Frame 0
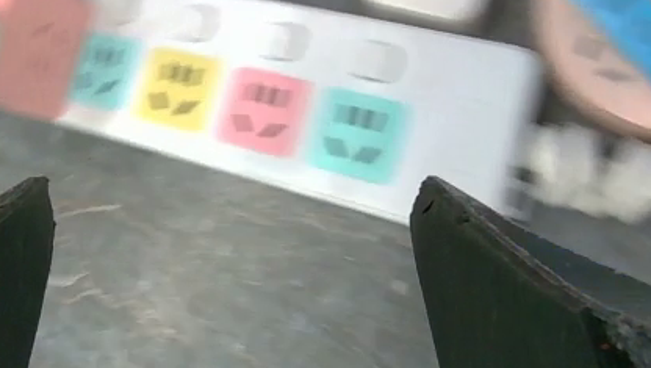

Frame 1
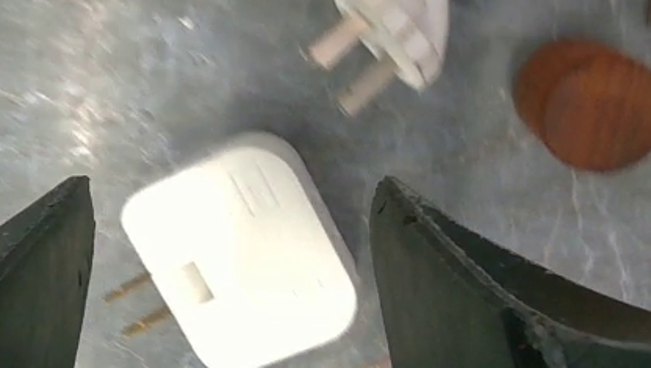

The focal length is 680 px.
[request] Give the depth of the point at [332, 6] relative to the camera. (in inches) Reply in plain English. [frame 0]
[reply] Estimated at 12.5 inches.
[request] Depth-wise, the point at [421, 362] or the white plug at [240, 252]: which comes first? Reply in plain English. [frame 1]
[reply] The point at [421, 362], it seems.
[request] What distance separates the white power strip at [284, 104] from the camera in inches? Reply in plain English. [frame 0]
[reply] I'd estimate 11.2 inches.
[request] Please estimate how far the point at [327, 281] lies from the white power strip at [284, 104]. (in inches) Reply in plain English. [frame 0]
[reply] ~3.2 inches
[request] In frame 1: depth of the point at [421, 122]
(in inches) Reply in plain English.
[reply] I'd say 7.9 inches.
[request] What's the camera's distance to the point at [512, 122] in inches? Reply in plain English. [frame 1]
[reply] Somewhere near 7.8 inches.
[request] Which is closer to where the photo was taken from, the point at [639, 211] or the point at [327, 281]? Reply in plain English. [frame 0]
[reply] That would be the point at [639, 211].
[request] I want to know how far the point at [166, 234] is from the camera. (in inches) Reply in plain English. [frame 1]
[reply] It's roughly 7.8 inches from the lens.
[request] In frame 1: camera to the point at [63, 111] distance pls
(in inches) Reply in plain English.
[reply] It's 8.0 inches away.
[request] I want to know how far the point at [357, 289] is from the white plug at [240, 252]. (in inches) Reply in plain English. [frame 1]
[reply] Roughly 1.4 inches in a straight line.
